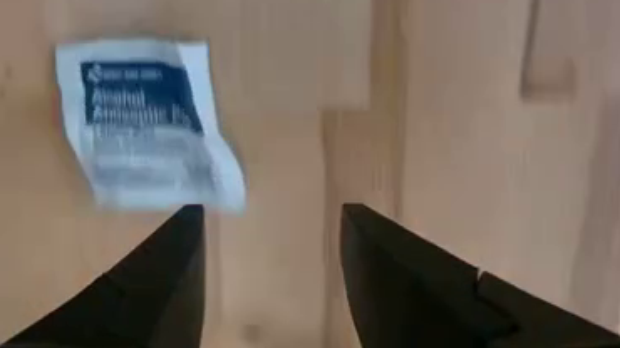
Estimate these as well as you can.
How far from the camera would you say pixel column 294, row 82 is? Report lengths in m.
0.154 m
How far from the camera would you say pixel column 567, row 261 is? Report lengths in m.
0.189 m
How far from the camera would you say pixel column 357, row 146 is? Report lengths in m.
0.164 m
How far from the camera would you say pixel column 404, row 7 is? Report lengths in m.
0.152 m
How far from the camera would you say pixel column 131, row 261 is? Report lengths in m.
0.077 m
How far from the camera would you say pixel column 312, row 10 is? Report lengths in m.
0.148 m
